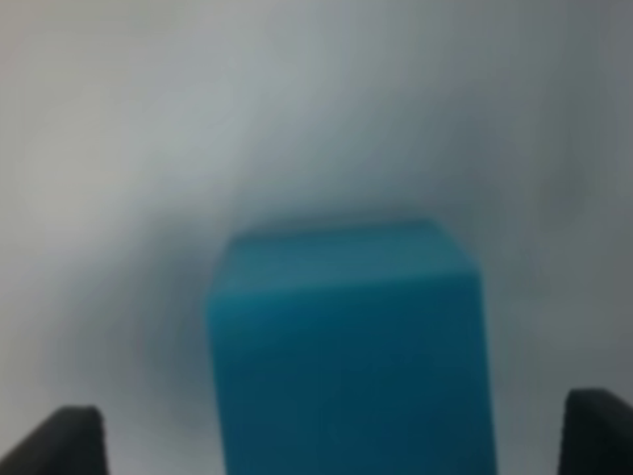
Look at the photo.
Along the camera's viewing axis, the loose blue matte cube at 350,367 is 0.114 metres out.
Along the camera's viewing axis, the spot at 59,55 is 0.151 metres out.
Along the camera's viewing axis, the spot at 28,63 is 0.152 metres out.
Along the camera's viewing axis, the spot at 103,474 is 0.116 metres out.
Along the camera's viewing axis, the spot at 587,100 is 0.153 metres out.
Along the camera's viewing axis, the spot at 403,5 is 0.150 metres out.
